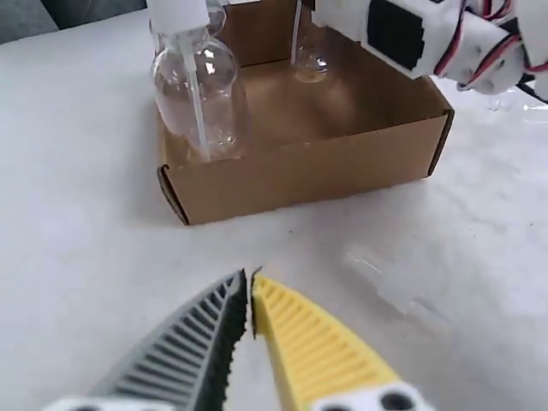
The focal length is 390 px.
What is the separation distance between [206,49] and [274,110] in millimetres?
145

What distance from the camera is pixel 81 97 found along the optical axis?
354mm

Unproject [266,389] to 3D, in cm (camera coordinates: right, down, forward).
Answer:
(-0.5, 9.3, 19.6)

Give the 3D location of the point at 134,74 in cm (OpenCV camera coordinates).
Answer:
(-13.4, -12.5, 37.0)

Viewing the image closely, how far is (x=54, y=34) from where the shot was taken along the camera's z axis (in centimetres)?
43.5

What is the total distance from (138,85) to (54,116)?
0.077 metres

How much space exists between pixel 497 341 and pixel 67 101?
377 mm

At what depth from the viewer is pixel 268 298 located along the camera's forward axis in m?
0.120

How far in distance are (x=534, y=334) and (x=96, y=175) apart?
11.75 inches

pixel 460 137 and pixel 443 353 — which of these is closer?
pixel 443 353

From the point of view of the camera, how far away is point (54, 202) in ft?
0.929

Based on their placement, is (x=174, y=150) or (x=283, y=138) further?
(x=283, y=138)

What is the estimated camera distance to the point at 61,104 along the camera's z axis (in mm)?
351

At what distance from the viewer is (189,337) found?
96 millimetres

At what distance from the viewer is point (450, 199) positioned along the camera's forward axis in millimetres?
248

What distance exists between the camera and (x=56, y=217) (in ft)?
0.899

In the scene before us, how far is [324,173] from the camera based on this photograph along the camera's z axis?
24.1cm

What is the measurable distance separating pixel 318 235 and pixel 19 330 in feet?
0.607

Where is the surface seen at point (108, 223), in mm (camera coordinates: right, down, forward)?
(-115, 13, 266)

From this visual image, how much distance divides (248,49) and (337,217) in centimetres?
19.5

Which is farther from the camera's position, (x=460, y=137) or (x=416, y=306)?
(x=460, y=137)
